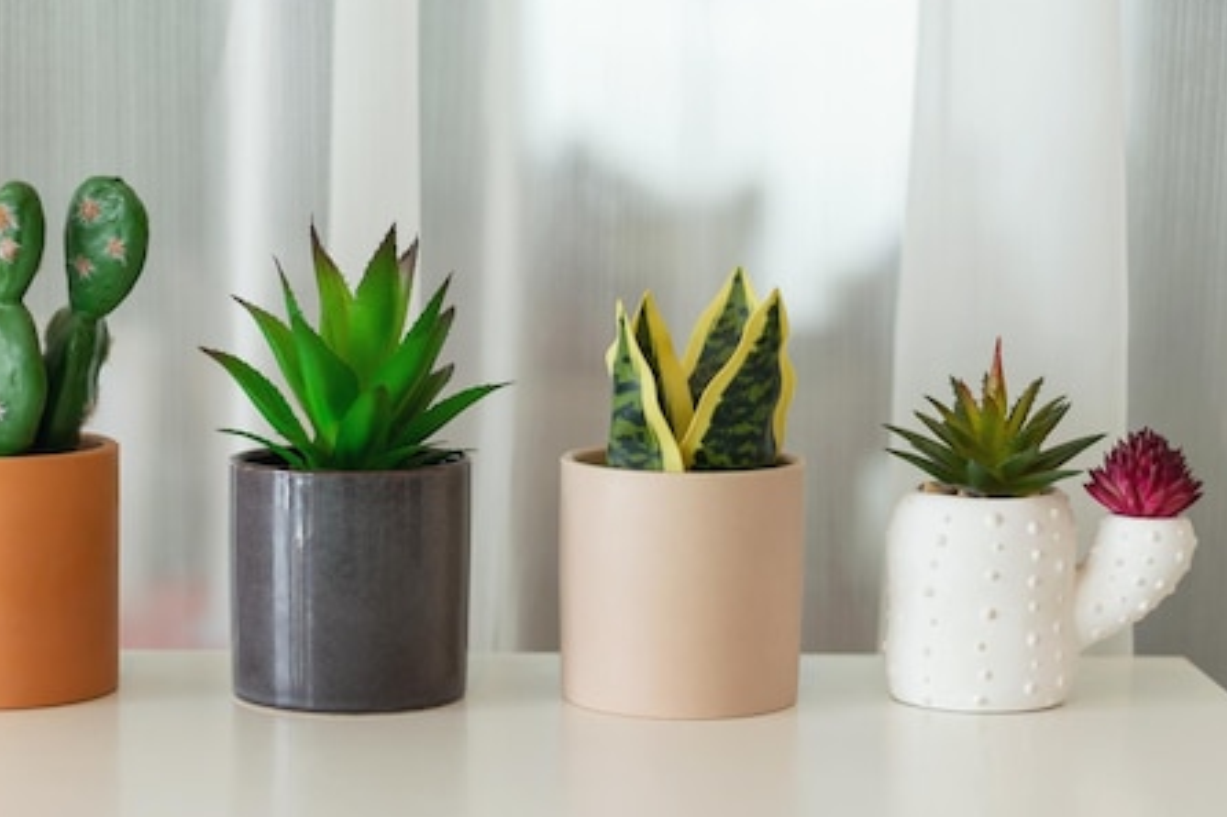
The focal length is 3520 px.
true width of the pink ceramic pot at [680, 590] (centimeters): 8.6
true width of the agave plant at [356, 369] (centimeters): 9.2
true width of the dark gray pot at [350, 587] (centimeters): 8.6
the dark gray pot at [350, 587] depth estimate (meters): 1.253
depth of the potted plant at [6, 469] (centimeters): 124.9
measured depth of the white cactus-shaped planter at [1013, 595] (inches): 49.7
